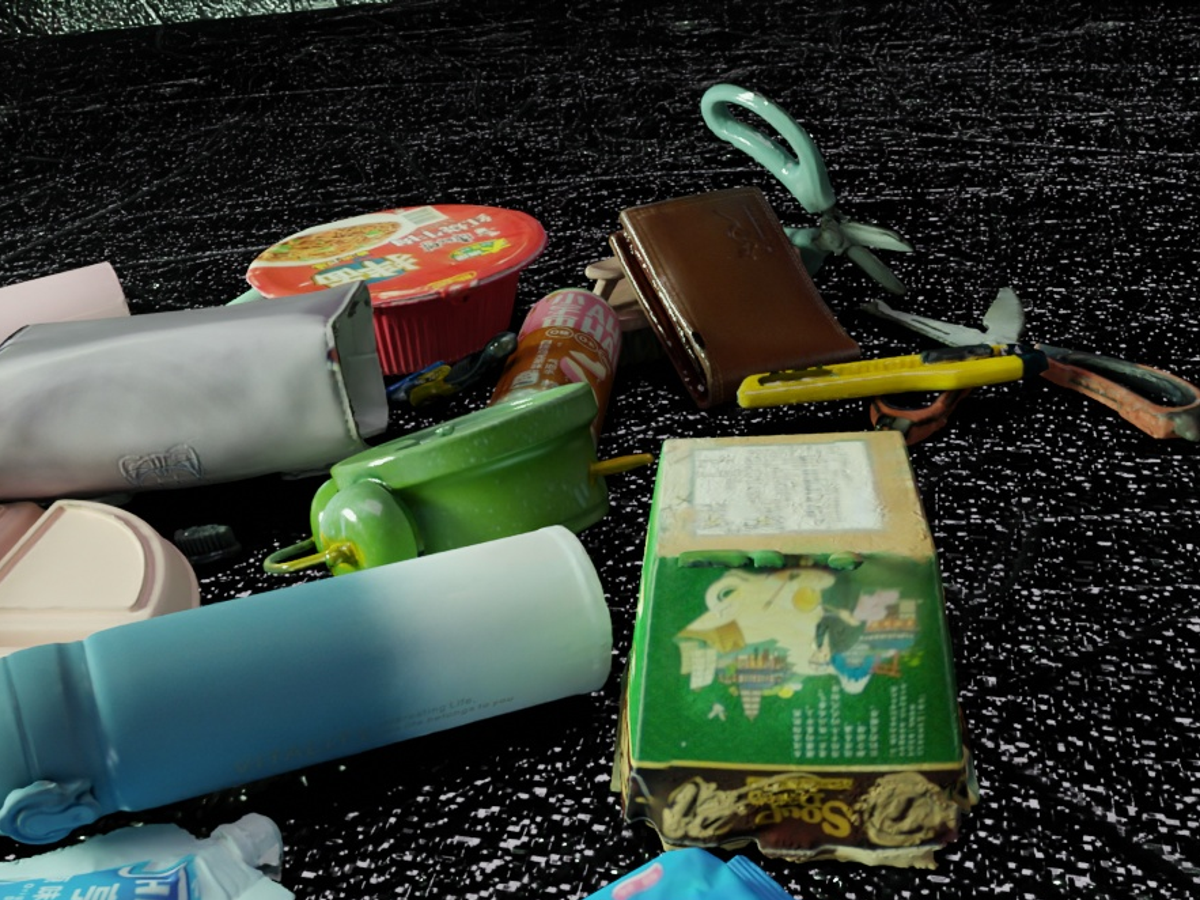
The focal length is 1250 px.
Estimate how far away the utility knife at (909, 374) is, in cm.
62.5
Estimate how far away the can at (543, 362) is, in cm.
65.6
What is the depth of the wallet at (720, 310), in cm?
69.5
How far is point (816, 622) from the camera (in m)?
0.354
